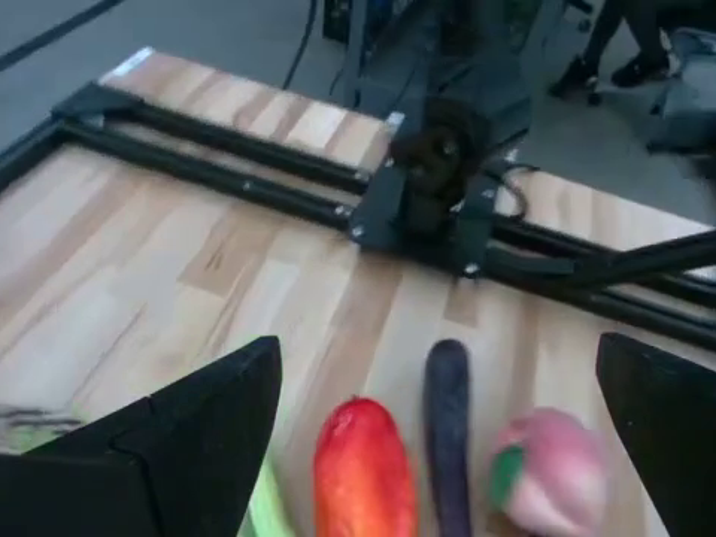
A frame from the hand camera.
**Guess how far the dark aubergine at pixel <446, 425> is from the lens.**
That's 33.0 cm.

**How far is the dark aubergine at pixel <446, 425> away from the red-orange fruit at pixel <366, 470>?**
About 7.7 cm.

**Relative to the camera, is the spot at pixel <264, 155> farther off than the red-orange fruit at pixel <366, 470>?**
Yes

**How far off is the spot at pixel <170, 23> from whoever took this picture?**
Around 228.1 cm.

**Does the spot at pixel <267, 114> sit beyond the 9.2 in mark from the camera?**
Yes

